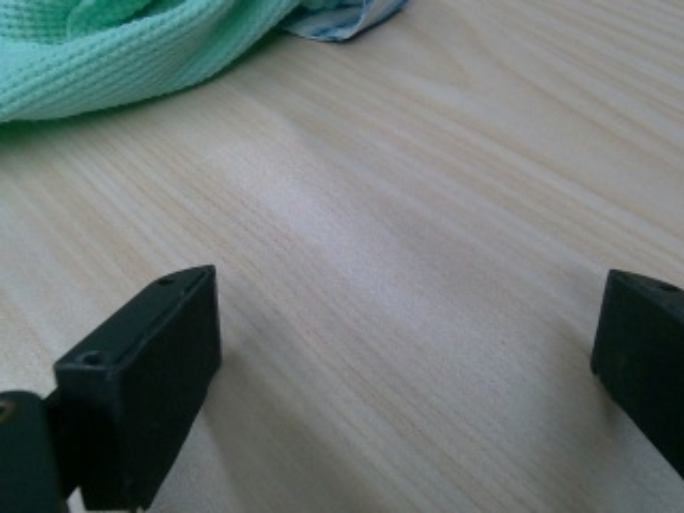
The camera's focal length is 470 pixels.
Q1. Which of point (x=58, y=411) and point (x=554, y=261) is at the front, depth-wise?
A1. Comparing point (x=58, y=411) and point (x=554, y=261), the smaller distance from the camera belongs to point (x=58, y=411).

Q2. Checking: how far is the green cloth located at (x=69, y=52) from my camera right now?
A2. The range from the camera to the green cloth located at (x=69, y=52) is 5.0 inches.

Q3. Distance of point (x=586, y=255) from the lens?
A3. Point (x=586, y=255) sits 4.5 inches from the camera.

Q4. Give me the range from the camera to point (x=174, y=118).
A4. Seen from the camera, point (x=174, y=118) lies at a depth of 5.5 inches.

